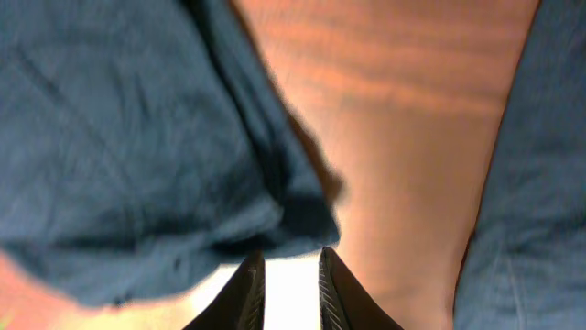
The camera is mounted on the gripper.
How much distance separates the camera from the navy fabric at <159, 180>?
A: 13 cm
B: 25 cm
B
With respect to the gripper, is the navy fabric at <159, 180> located on the left or on the right?
A: right
B: left
B
